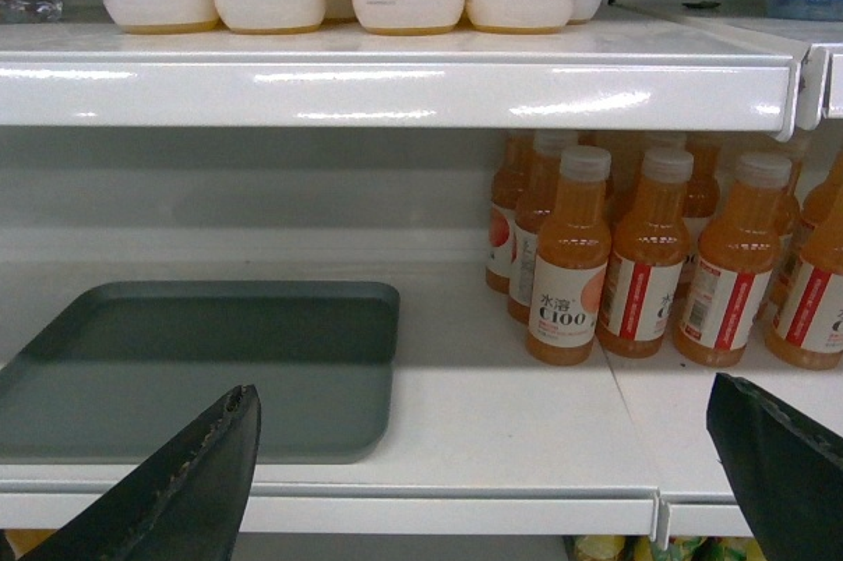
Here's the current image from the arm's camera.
Exercise: find the lateral displacement from the fingertips to the tray at pixel column 307, row 369.
129 mm to the left

How far to go forward till I'm level with the tray at pixel column 307, row 369?
roughly 319 mm

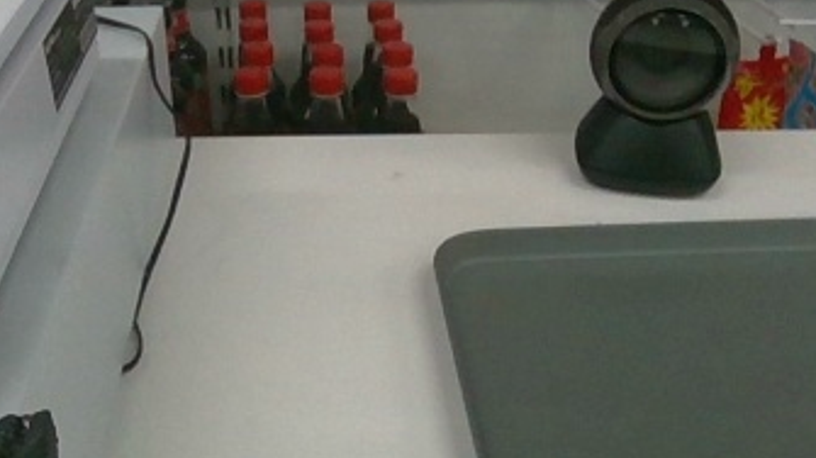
Exercise: find the lateral displacement from the fingertips to the tray at pixel column 668, row 381.
144 mm to the right

How far to go forward till I'm level with the tray at pixel column 668, row 381?
roughly 304 mm

